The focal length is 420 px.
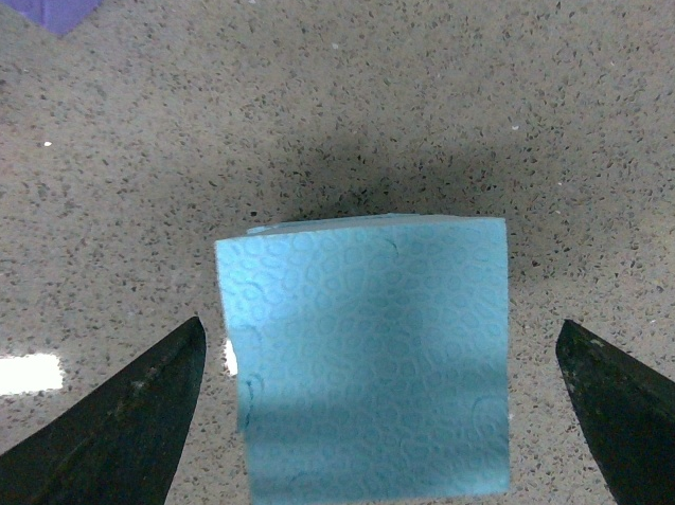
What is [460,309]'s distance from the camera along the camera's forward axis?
0.086m

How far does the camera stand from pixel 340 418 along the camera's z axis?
3.39 inches

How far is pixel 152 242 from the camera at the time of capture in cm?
20.2

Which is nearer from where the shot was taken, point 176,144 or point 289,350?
point 289,350

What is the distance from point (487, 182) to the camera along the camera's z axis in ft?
0.667

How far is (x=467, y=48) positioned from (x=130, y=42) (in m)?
0.159

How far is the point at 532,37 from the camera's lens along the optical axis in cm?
20.1

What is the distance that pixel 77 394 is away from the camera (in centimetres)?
20.2

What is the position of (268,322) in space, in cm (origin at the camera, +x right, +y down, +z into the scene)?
(-1.4, 1.4, 8.6)

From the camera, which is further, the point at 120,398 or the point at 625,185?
the point at 625,185

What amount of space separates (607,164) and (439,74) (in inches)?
3.64

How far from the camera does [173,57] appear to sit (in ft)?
0.652

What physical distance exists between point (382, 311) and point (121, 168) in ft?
0.553

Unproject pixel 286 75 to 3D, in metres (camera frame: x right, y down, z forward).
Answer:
(-0.024, -0.083, 0.200)

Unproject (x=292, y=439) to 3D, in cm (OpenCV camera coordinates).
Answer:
(-0.9, 3.9, 8.6)

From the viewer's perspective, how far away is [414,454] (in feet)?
0.284

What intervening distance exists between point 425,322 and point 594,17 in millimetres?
200

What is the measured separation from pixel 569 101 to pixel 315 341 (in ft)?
0.615

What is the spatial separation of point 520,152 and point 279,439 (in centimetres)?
17.6

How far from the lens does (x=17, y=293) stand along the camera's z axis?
7.92 inches
